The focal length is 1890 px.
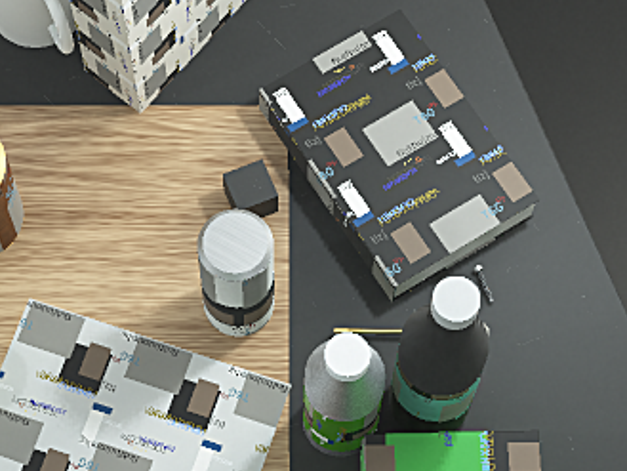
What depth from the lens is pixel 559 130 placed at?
226.8cm

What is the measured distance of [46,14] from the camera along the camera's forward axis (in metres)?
1.457

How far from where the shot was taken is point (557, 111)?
2.276 metres

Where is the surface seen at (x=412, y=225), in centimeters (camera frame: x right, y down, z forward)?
(7.4, -0.7, 141.7)

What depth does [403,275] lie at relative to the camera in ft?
4.603

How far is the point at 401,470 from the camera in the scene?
1.318m

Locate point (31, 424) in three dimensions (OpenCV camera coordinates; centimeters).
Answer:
(-20.9, 14.0, 139.3)

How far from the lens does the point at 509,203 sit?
1.425 m

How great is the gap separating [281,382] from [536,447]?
0.201 m

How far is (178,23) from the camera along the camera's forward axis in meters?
1.427

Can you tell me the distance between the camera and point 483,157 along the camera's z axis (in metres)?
1.438

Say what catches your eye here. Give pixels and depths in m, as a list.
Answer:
- can [237,271]: 1.297 m
- bottle [342,393]: 1.267 m
